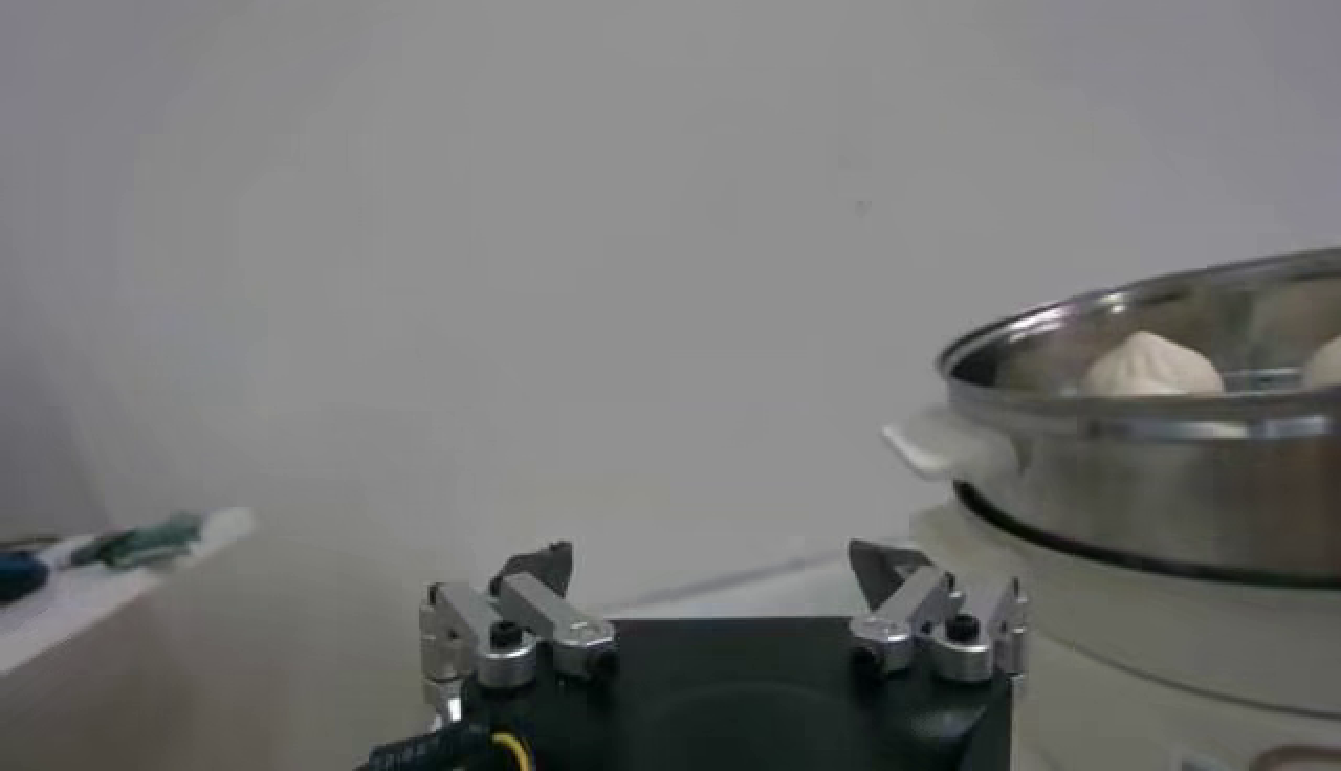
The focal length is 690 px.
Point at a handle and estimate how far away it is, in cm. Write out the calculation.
Position in the image: (948, 449)
Edge pixels: (891, 444), (1013, 444)
Size in pixels = 1013 − 891 = 122 px
Actual size ≈ 5.9 cm
Distance = focal length × actual size / size in pixels = 690 × 5.9 / 122 = 33.4 cm
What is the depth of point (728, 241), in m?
0.611
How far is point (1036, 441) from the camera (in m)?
0.298
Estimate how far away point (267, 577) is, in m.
0.679
